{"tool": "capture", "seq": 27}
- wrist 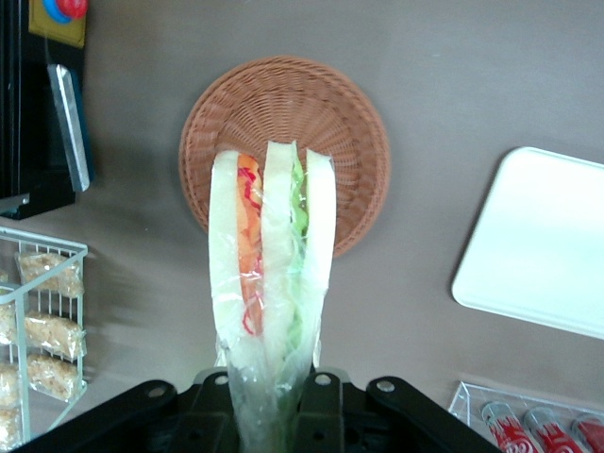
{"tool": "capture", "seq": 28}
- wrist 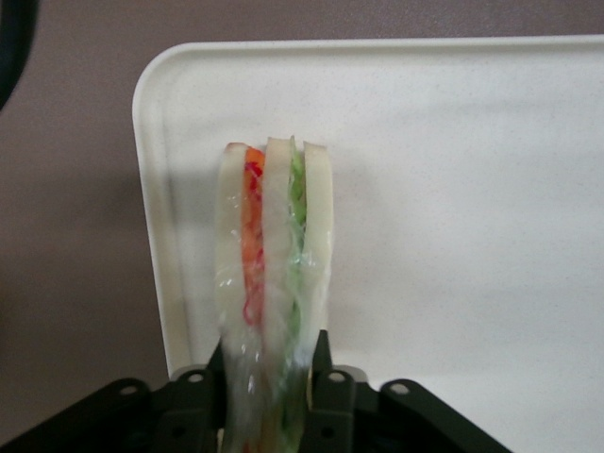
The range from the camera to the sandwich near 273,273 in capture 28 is 130 millimeters.
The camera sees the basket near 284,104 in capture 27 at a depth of 521 millimeters.
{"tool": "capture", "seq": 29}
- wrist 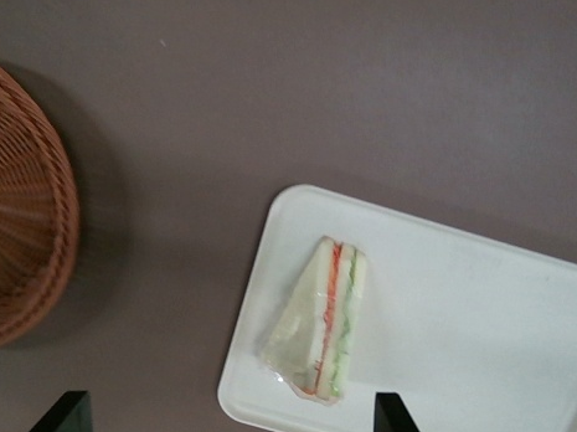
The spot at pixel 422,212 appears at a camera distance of 467 millimeters.
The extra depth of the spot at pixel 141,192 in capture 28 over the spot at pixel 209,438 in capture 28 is 106 millimeters.
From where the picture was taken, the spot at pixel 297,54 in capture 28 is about 178 millimeters away.
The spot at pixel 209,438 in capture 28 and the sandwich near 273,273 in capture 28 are 54 millimeters apart.
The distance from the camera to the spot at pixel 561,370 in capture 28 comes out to 221 millimeters.
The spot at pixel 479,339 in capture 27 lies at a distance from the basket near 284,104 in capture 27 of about 511 millimeters.
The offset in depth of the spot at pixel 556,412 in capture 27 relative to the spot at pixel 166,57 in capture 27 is 148 millimeters.
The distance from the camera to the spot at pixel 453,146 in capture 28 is 187 millimeters.
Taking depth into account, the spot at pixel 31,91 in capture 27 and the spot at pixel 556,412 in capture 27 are 958 millimeters apart.
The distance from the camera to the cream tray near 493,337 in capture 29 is 488 millimeters.
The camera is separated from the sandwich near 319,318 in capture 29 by 470 millimeters.
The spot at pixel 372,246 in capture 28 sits 204 millimeters from the camera.
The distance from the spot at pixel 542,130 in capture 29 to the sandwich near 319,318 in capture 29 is 270 millimeters.
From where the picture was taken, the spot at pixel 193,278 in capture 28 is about 215 millimeters away.
